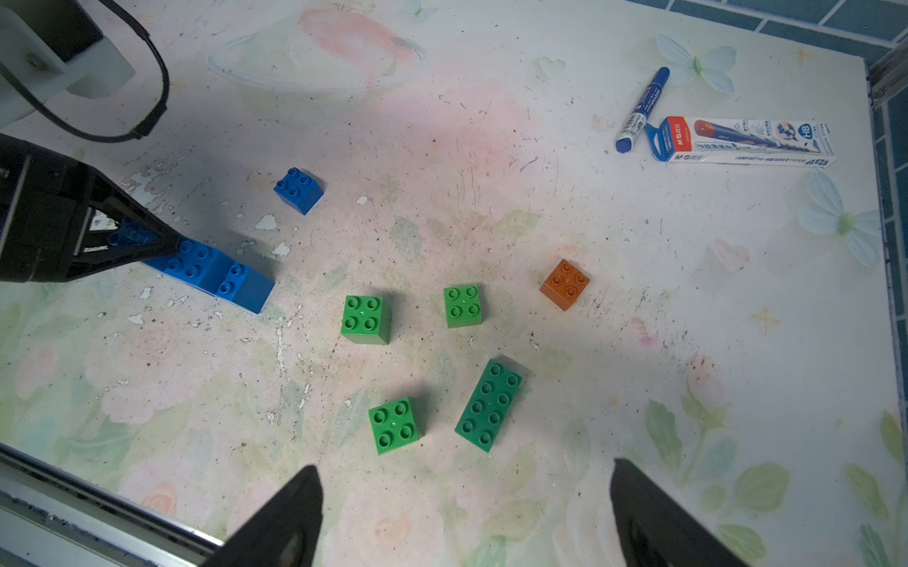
Lining my fingers up with the long green brick takes a sideways move of 1.0 in to the right.
Along the gripper's pointing direction, the long green brick lies ahead of the fingertips by 5.3 in.
